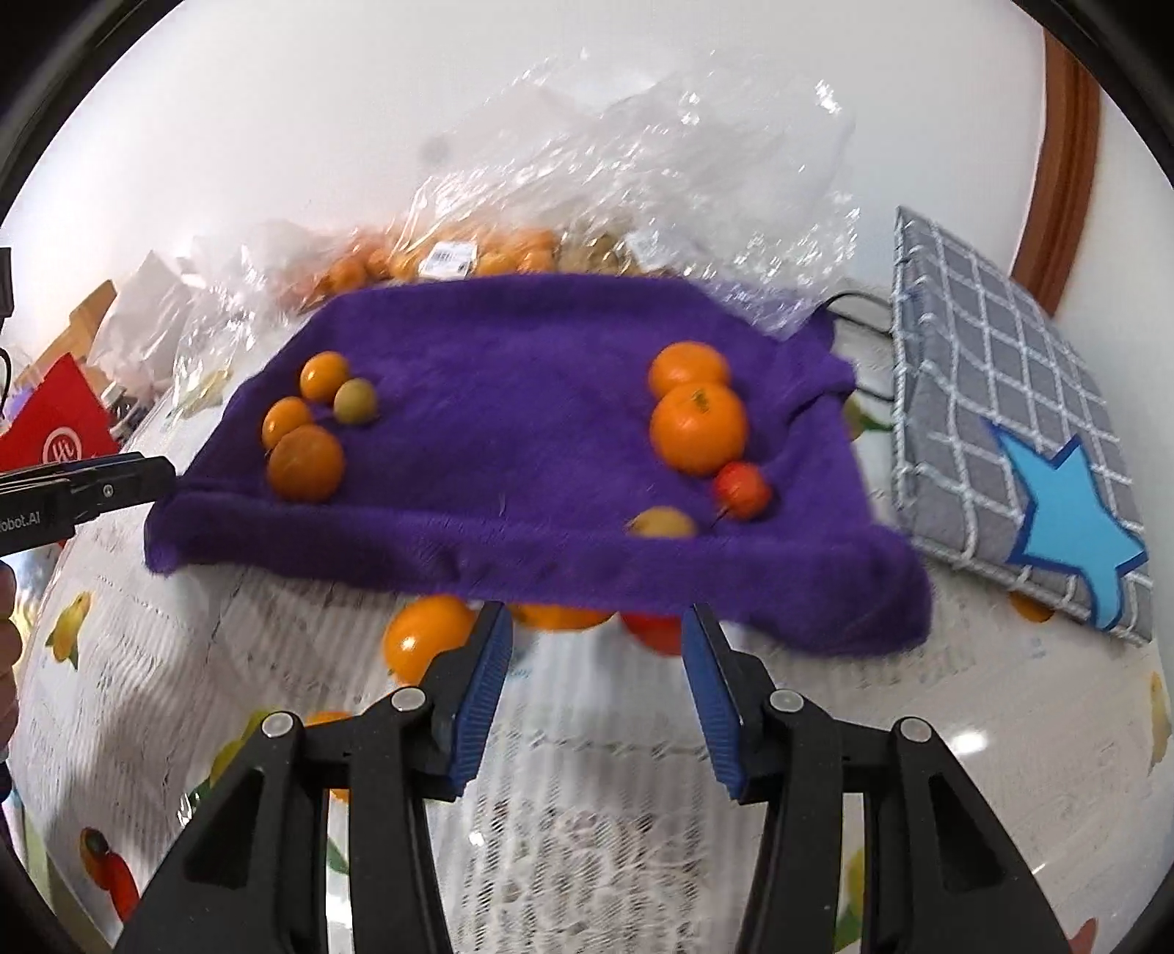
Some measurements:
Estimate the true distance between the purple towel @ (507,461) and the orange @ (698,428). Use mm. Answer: 89 mm.
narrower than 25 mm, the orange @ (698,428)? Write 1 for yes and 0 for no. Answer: 0
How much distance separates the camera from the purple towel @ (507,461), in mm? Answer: 210 mm.
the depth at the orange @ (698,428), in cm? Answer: 17.9 cm.
